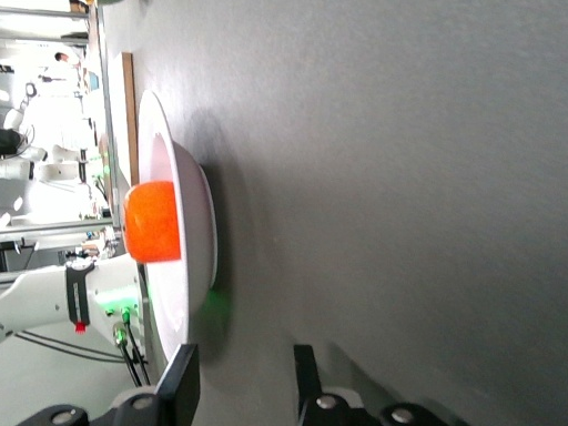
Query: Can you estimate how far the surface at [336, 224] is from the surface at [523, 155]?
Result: Straight line: 76 mm.
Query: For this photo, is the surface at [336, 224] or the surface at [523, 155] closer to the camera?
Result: The surface at [523, 155] is closest.
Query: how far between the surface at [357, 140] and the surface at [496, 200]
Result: Looks like 55 mm.
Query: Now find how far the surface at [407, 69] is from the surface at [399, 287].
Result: Roughly 62 mm in a straight line.
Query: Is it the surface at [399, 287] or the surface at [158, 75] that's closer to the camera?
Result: Closer: the surface at [399, 287]
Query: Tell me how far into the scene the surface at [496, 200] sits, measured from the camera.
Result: About 96 mm from the camera.
